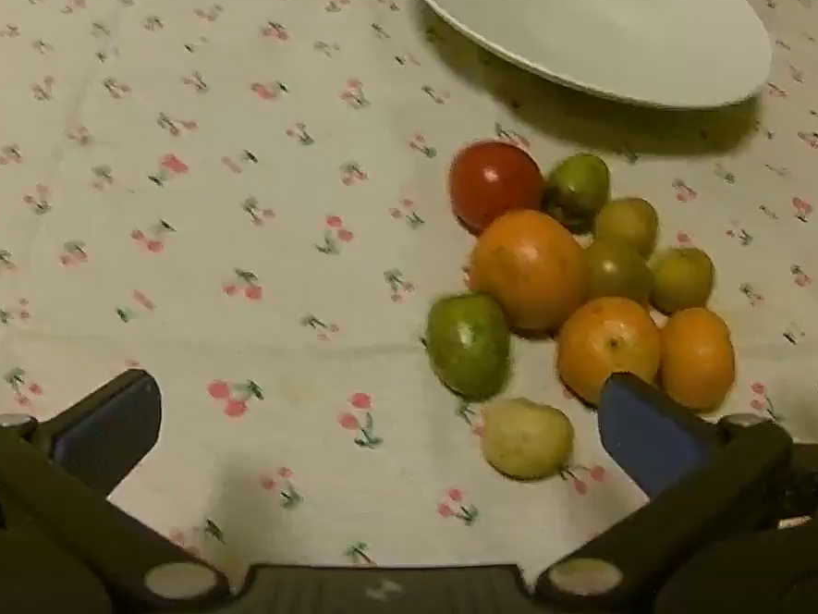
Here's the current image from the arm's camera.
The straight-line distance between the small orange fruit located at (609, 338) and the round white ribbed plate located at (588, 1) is 26cm.
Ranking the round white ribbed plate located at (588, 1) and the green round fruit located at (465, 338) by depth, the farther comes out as the round white ribbed plate.
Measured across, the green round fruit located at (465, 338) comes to 3cm.
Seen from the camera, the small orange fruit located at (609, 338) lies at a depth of 21cm.
